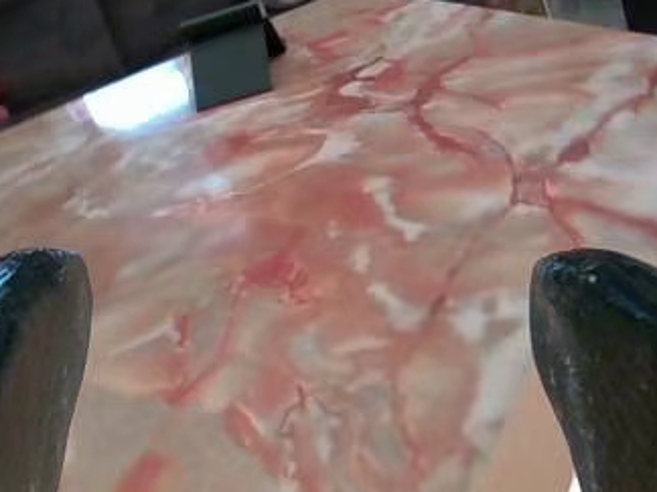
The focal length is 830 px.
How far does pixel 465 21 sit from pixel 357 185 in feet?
0.864

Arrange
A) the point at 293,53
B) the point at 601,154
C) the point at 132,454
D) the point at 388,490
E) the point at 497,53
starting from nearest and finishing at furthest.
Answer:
1. the point at 388,490
2. the point at 132,454
3. the point at 601,154
4. the point at 497,53
5. the point at 293,53

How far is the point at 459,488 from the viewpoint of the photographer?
0.783 feet

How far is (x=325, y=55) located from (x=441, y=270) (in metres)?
0.387

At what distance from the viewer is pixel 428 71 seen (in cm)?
56.1

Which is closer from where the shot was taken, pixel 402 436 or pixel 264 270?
pixel 402 436

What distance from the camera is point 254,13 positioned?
0.688 m

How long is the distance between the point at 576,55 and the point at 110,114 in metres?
0.425

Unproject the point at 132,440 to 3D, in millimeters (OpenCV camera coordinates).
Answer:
(-73, 72, 305)

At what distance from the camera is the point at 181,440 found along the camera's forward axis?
0.296 m

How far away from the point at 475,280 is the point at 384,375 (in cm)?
6.0

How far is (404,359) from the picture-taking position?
0.298 metres

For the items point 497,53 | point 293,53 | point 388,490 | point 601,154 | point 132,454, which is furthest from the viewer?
point 293,53

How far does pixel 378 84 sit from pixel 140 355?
29.5 cm

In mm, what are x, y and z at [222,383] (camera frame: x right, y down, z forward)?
(-41, 53, 319)

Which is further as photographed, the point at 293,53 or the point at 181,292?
the point at 293,53

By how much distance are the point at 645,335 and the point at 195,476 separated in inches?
8.84

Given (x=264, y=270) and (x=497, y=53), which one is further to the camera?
(x=497, y=53)

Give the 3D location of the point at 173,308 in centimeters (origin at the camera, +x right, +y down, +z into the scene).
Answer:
(-7.3, 2.9, 38.4)

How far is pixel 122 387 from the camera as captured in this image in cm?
33.7

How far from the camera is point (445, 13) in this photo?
68.0 cm

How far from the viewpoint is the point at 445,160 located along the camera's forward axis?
1.424 ft

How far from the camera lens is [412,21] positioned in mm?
694
